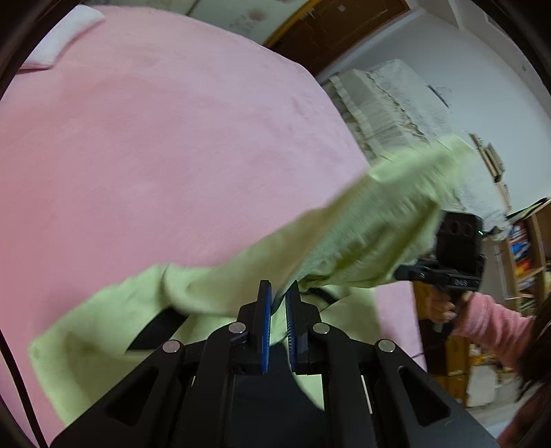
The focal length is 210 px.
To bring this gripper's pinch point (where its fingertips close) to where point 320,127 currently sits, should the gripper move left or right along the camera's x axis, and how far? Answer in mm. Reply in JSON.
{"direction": "right", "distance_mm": 204}

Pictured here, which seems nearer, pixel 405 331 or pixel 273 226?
pixel 273 226

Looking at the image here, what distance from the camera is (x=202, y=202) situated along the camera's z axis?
0.350m

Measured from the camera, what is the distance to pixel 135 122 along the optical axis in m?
0.313

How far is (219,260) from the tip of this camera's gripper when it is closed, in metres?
0.215

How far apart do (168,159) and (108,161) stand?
114 millimetres

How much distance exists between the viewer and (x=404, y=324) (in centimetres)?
67.3

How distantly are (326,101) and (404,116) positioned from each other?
25.47 inches

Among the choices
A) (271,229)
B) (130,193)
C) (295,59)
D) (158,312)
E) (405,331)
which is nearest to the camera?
(158,312)

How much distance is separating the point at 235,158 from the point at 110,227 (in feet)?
0.979

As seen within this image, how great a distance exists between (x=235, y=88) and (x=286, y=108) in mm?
228

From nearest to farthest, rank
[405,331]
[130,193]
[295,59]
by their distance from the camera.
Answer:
[130,193], [405,331], [295,59]

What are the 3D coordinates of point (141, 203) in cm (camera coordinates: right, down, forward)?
(-20.2, -4.8, 27.9)

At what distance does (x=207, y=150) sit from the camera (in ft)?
1.319

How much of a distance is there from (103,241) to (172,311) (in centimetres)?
14.2

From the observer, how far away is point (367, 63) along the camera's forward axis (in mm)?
1790

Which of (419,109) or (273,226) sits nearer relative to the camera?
(273,226)

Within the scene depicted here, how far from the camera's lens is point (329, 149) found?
80.0 cm

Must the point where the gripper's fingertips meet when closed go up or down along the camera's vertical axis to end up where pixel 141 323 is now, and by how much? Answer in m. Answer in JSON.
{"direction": "down", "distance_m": 0.061}

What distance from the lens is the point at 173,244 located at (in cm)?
29.0

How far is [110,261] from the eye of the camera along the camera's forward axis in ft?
0.728

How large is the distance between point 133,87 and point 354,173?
887mm

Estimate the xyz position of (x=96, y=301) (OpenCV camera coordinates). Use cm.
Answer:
(-19.3, 7.2, 16.4)

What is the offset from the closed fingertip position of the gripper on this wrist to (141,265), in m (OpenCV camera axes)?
(-0.179, 0.006, 0.117)

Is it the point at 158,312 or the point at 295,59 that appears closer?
the point at 158,312

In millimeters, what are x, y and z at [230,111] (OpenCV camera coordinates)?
(-118, -331, 500)

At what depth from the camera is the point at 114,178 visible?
25.9 centimetres
